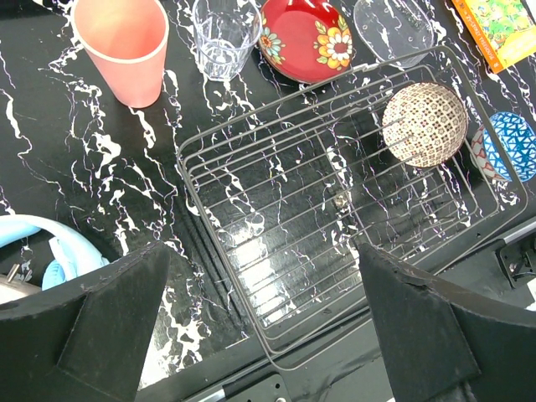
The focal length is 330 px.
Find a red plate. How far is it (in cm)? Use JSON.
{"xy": [306, 38], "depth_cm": 50.8}
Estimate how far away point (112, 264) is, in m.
0.107
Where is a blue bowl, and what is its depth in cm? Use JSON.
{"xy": [516, 134], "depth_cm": 54.3}
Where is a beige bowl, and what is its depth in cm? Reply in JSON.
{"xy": [430, 130], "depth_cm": 43.9}
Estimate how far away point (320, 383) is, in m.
0.429
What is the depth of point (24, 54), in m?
0.402
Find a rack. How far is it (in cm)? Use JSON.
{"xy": [296, 182], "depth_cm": 47.1}
